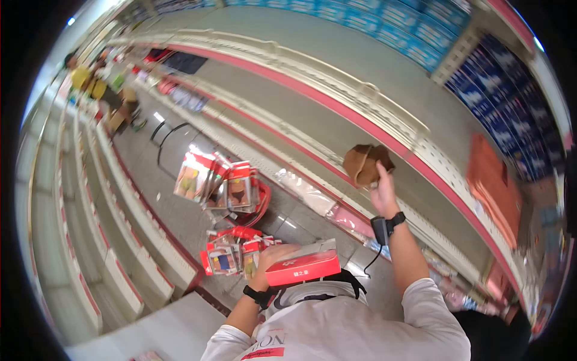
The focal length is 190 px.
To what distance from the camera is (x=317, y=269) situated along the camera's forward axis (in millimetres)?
294

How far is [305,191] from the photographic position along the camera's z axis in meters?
1.231

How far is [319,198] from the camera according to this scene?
1202 millimetres

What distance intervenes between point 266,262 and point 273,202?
1101 millimetres

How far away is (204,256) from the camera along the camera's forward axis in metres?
0.835

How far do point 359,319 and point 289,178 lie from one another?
3.319 feet

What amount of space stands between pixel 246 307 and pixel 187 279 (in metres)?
1.105

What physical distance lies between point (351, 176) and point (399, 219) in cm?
16.5

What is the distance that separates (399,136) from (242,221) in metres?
1.121

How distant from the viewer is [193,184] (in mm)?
698

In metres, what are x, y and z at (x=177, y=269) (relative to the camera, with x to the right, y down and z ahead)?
(-0.918, 0.599, 1.102)

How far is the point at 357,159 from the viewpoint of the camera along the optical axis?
0.455 metres

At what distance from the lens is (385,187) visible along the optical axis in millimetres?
428

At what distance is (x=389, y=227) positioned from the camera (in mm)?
396

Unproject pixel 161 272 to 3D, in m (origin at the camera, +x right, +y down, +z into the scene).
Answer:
(-0.915, 0.546, 0.906)

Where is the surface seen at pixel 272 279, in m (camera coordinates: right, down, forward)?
(-0.046, 0.161, 0.307)

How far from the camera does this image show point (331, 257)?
29.4 cm
